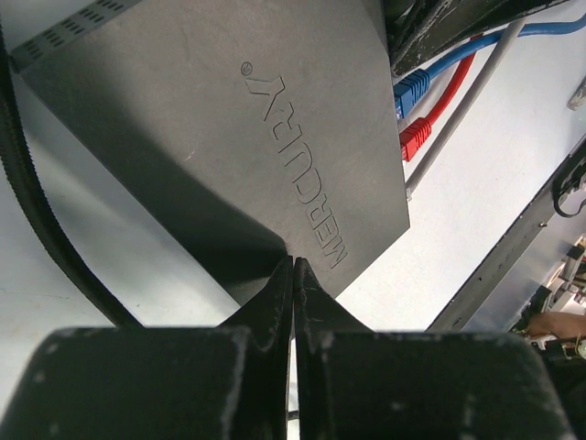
estimated 3D distance, the red plug near x=417, y=137 to the blue plug near x=412, y=89: 3.0 cm
measured depth of the blue plug near x=412, y=89: 16.7 cm
the surface at x=474, y=58 to the surface at x=211, y=304 dist: 20.8 cm
the surface at x=211, y=304 z-depth: 17.5 cm
closer one (the red plug near x=417, y=137, the surface at x=352, y=169): the surface at x=352, y=169
direct distance the surface at x=161, y=46–the surface at x=509, y=120: 29.0 cm
far object the surface at x=472, y=153 vs the surface at x=437, y=122: the surface at x=472, y=153
the surface at x=472, y=153–the surface at x=437, y=122 distance: 6.9 cm
